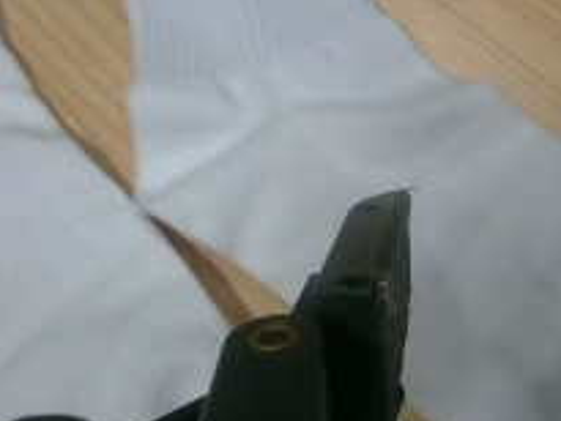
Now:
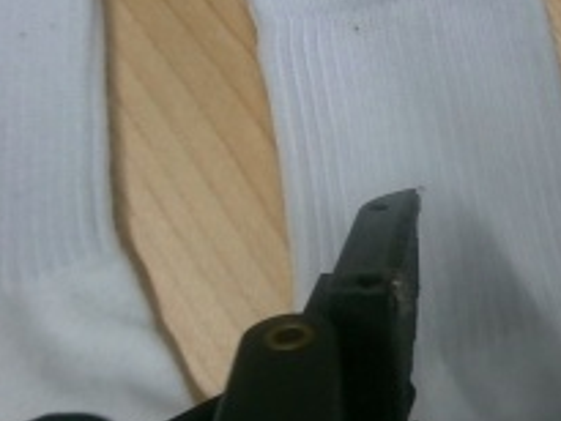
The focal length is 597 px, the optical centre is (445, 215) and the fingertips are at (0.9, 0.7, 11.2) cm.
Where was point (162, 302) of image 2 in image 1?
[39, 78]
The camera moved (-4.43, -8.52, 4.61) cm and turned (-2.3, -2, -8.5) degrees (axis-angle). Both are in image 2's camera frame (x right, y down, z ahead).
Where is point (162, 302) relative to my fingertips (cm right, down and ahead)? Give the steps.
In image 1: (39, 78)
Lens distortion: small
Without the rotation = (39, 78) rotated by (2.3, 2, 8.5) degrees = (90, -1)
Parallax in y = -1 − 302 = -303 px
Pixels from centre = -1 − 215 = -216 px
Depth = (focal length × move down − pixels from centre × move ahead) ÷ parallax = (597 × (-8.52) − (-216) × 4.61) ÷ (-303) = (-5086.44 − (-995.76)) ÷ (-303) = -4090.68 ÷ (-303) = 13.5 cm
Right of the camera = (x − centre x) × depth ÷ focal length = (162 − 445) × 13.5 ÷ 597 = -6.4 cm
Down from the camera = (y − centre y) × depth ÷ focal length = (302 − 215) × 13.5 ÷ 597 = 2.0 cm
From the fingertips = (right, down, depth) − fingertips = (-6.4, 2.0, 13.5) − (0.9, 0.7, 11.2) = (-7.3, 1.3, 2.3) cm
Between the fingers? no
